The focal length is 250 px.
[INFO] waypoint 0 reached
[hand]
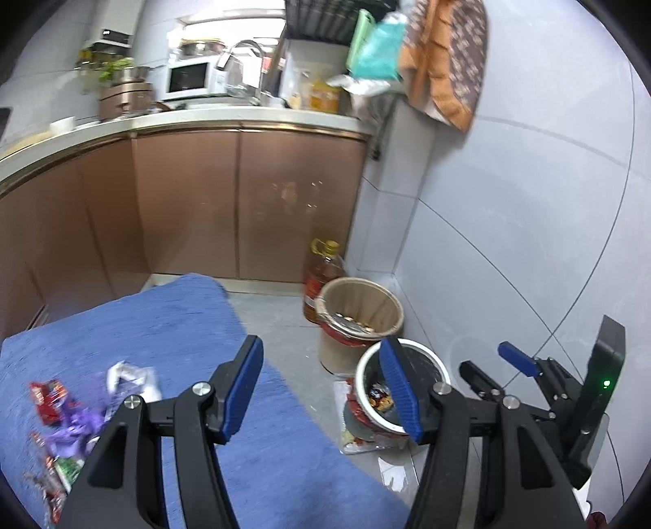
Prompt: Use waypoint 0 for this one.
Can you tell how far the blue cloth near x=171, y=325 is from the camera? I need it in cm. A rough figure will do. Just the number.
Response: 36

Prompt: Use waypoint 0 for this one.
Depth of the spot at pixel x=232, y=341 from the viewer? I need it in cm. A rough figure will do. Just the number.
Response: 36

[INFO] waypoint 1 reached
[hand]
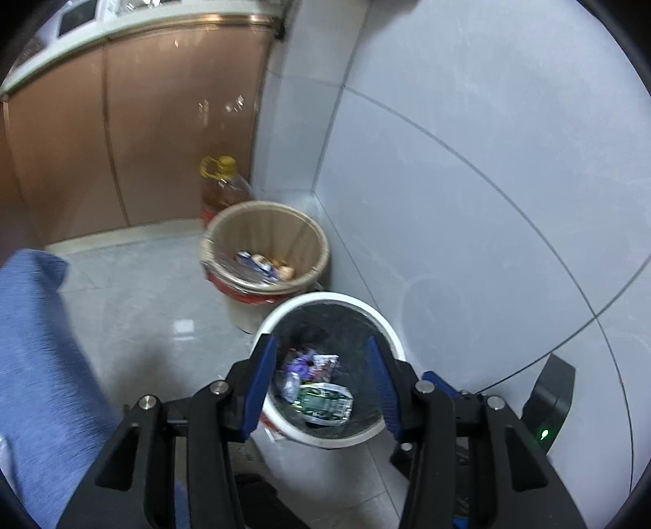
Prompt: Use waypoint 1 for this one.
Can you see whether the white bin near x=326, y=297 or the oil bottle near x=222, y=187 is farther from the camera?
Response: oil bottle

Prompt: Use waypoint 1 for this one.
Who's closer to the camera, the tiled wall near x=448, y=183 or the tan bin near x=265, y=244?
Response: tiled wall

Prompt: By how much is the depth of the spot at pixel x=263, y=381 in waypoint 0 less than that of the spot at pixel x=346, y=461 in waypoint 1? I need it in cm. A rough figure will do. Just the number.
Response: 18

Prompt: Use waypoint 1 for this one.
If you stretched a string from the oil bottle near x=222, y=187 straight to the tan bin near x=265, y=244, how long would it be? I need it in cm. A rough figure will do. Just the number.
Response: 20

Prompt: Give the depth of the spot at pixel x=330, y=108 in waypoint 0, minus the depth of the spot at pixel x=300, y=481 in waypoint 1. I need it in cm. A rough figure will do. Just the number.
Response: 65

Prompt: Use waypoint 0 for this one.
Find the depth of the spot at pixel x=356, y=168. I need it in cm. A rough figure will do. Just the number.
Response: 84

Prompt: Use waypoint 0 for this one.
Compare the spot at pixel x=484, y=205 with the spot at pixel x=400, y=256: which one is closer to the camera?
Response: spot at pixel x=484, y=205

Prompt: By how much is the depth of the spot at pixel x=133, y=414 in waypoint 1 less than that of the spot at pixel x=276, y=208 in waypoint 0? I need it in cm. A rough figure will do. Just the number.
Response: 85

